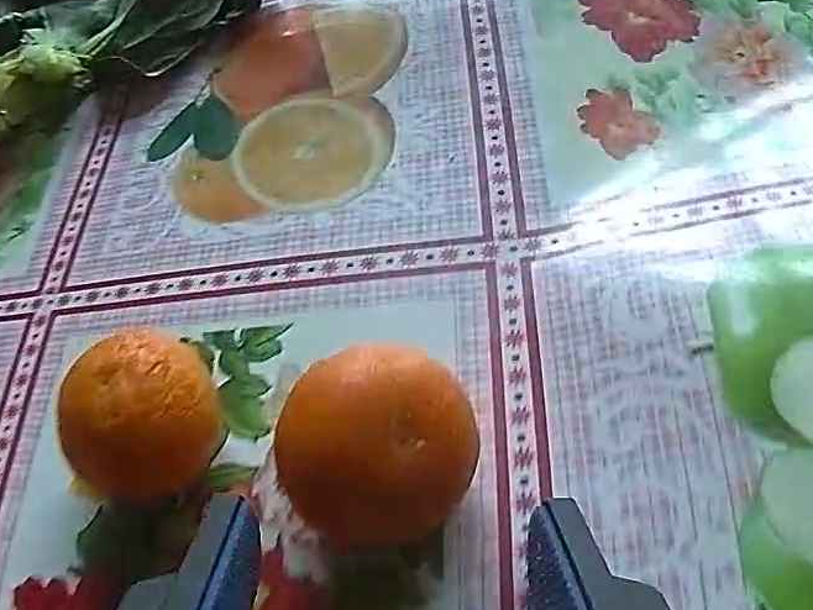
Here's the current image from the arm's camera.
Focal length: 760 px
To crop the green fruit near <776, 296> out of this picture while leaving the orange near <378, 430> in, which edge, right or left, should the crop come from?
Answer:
right
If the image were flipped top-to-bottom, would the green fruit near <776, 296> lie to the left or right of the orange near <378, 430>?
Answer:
right
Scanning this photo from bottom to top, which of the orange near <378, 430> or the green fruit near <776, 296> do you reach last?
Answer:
the green fruit
